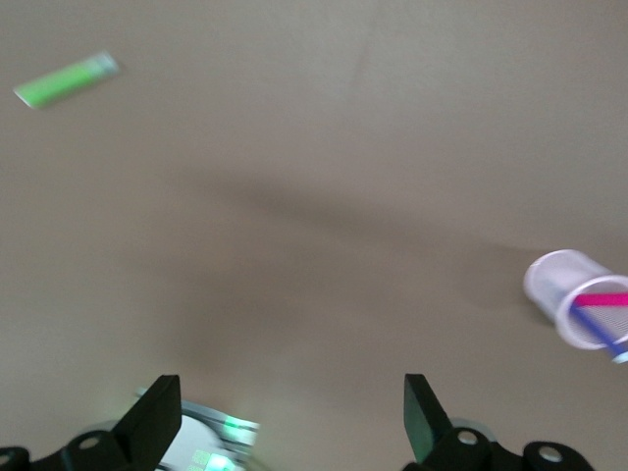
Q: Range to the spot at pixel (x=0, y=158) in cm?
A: 51.5
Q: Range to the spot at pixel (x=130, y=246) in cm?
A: 54.1
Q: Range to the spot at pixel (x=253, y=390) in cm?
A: 60.2
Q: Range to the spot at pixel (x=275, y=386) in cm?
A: 59.5
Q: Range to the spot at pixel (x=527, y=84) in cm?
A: 43.0
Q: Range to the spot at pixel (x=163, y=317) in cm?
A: 57.3
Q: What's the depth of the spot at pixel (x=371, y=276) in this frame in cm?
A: 52.2
